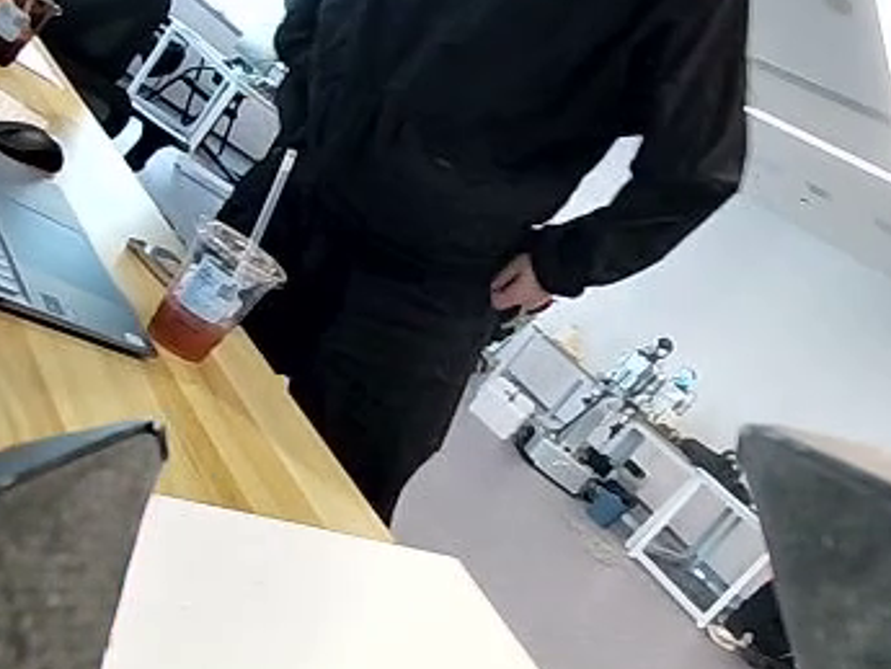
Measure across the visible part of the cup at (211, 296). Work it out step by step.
Physical size ≈ 7.1 cm
Edges: (184, 269), (239, 324)
Apparent size = √((239 − 184)² + (324 − 269)²) = 78 px
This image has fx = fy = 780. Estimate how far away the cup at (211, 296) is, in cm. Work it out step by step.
Depth = focal length × physical size ÷ apparent size = 780 × 7.1 ÷ 78 = 71.0 cm
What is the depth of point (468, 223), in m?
0.909
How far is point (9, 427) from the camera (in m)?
0.479
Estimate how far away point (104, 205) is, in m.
0.933
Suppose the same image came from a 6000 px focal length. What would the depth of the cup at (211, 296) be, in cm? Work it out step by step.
Depth = focal length × physical size ÷ apparent size = 6000 × 7.1 ÷ 78 = 546.2 cm
